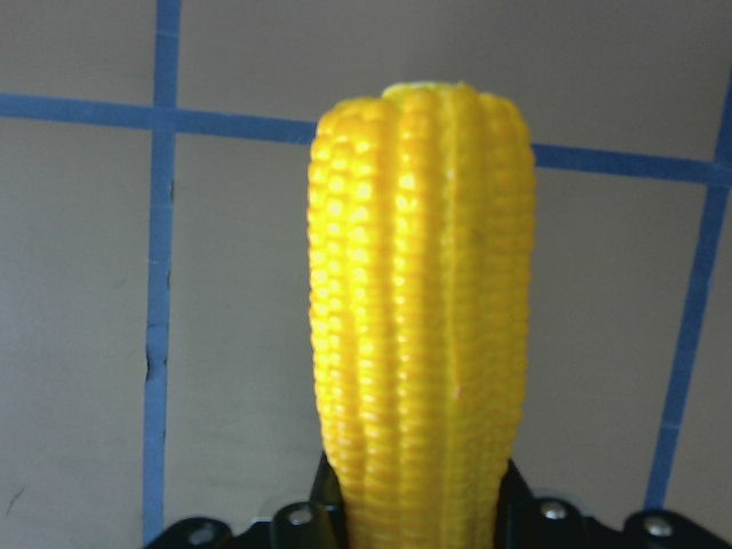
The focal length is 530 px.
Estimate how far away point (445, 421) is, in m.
0.112
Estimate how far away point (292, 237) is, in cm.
23.2
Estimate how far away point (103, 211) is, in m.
0.231
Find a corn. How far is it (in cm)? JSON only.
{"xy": [423, 297], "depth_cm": 10.5}
